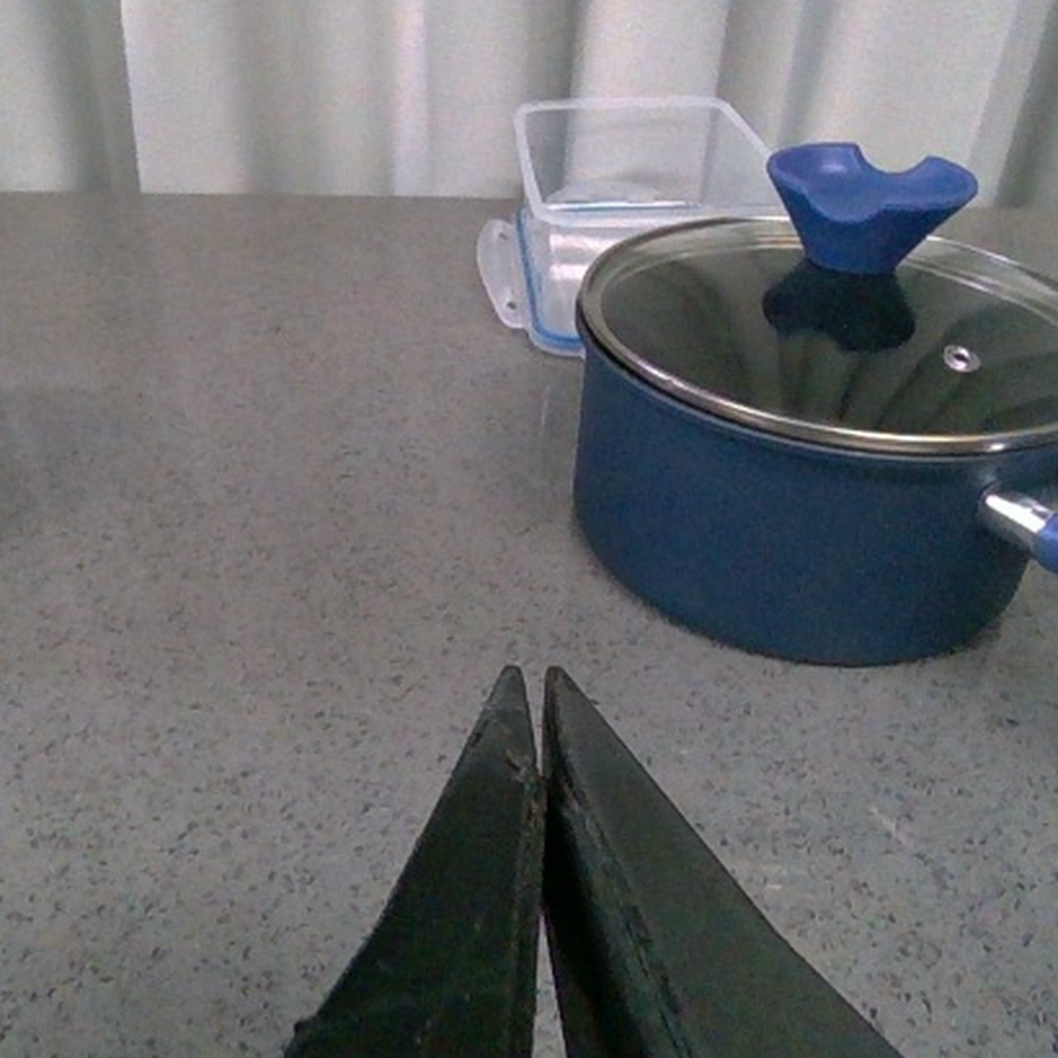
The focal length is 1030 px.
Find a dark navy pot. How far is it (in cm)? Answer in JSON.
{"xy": [821, 460], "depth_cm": 27.8}
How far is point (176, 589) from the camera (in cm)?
35.7
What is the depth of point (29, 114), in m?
0.700
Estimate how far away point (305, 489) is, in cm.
41.1
